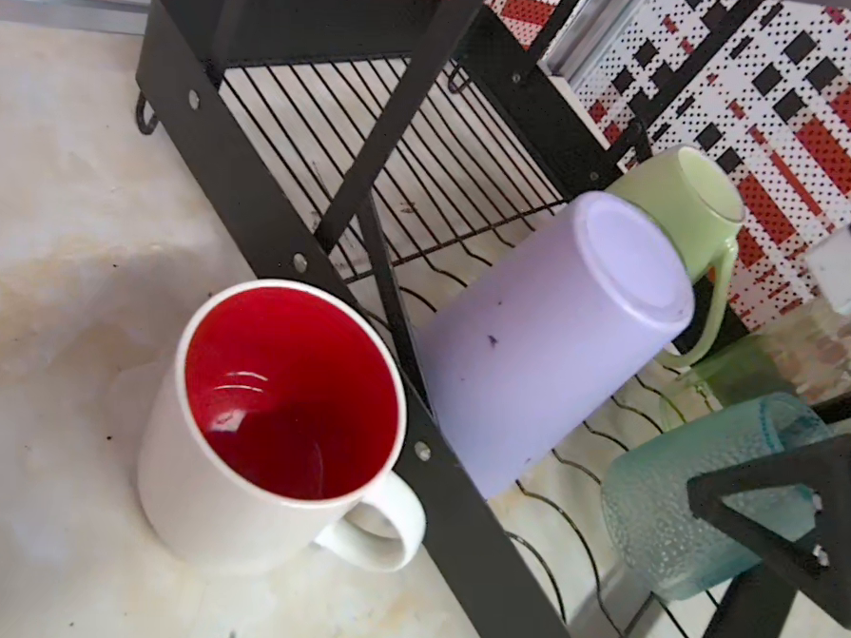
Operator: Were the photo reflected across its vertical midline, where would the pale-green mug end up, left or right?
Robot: left
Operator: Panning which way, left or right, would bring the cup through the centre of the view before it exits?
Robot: right
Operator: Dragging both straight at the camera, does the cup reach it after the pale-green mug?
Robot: no
